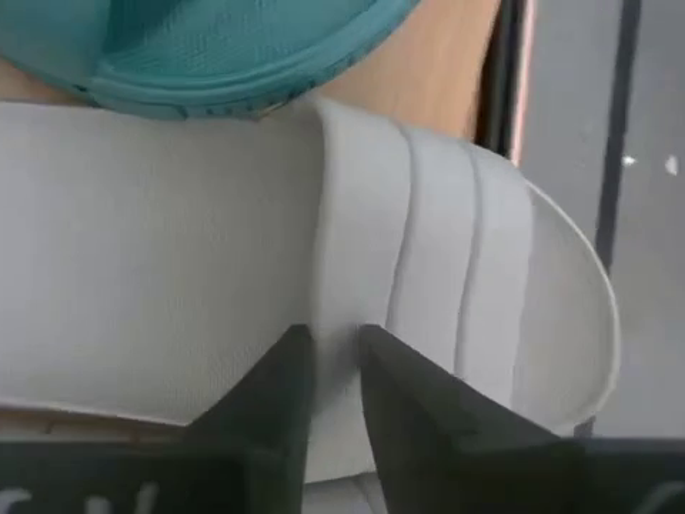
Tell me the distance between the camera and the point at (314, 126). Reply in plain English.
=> The depth of the point at (314, 126) is 0.127 m.
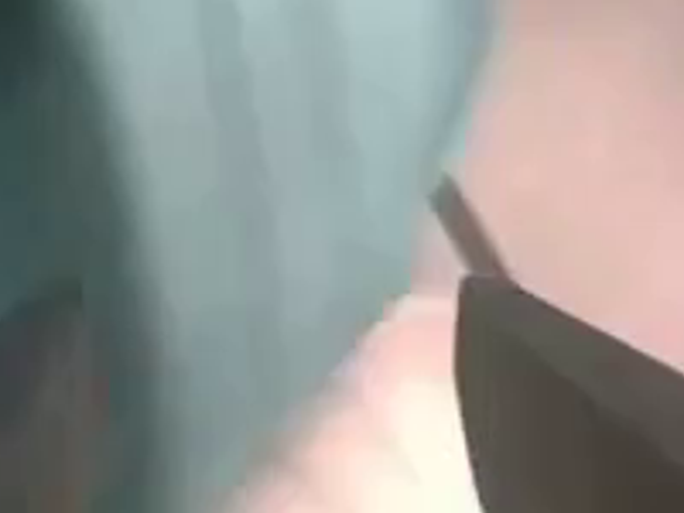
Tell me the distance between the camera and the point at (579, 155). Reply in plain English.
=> The depth of the point at (579, 155) is 1.983 m.
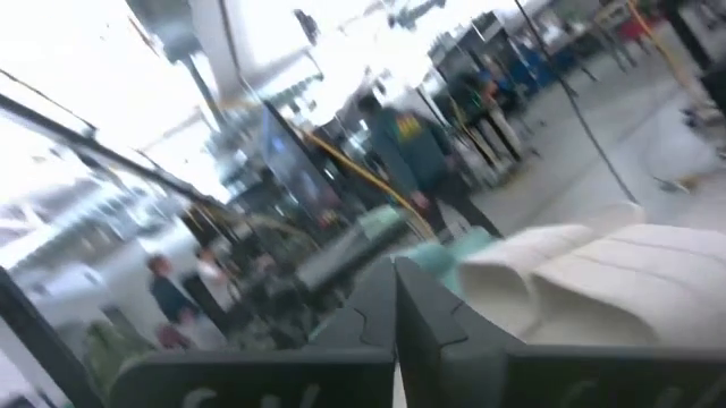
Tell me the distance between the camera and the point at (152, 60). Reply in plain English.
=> The depth of the point at (152, 60) is 3.561 m.
